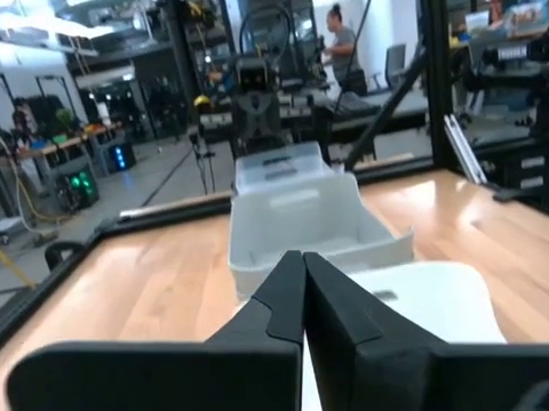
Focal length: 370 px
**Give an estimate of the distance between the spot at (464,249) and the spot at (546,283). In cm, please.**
9.9 cm.

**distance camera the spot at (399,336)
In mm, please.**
61 mm.

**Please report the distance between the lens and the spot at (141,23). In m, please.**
4.343 m.

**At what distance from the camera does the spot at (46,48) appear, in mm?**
4268 mm.

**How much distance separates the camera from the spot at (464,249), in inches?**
18.2 in.

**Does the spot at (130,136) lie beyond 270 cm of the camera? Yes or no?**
Yes.

